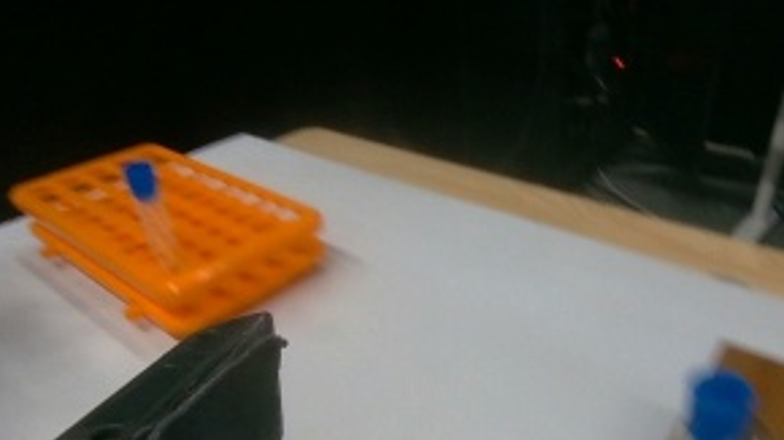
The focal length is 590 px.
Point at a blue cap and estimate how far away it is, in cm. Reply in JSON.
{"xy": [720, 395], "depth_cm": 15.3}
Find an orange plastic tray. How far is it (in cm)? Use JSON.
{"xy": [250, 246], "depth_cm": 38.2}
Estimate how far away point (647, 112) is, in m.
1.985
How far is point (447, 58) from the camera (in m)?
1.592
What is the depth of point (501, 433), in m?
0.308
